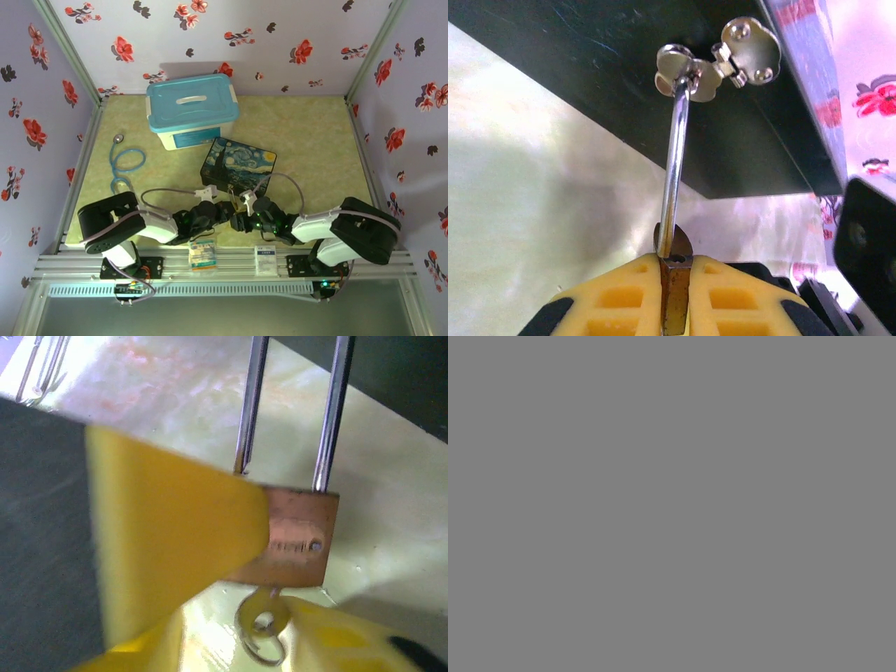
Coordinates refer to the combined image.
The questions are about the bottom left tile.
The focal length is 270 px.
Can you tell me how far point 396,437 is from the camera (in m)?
0.10

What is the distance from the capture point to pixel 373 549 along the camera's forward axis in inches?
3.58

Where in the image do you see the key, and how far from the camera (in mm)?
[263,622], 84 mm

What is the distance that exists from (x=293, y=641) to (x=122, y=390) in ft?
0.71

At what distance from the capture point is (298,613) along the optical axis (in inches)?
3.02

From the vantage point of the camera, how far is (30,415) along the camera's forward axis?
39 millimetres

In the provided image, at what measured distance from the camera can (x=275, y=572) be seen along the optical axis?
70 millimetres

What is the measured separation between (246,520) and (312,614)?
3.7cm

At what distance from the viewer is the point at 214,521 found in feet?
0.17

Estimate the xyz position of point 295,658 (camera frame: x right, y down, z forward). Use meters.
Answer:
(0.019, 0.041, 0.073)

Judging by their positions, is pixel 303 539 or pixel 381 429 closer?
pixel 303 539

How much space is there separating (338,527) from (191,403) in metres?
0.12

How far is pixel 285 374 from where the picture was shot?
5.27 inches

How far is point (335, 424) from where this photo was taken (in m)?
0.07

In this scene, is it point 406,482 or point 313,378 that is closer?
point 406,482

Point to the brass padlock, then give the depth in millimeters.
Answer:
(297, 535), 69 millimeters

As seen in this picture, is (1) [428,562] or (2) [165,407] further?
(2) [165,407]

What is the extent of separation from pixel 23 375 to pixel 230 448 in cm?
38.7

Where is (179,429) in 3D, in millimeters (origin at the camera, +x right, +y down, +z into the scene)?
(-28, -45, 164)
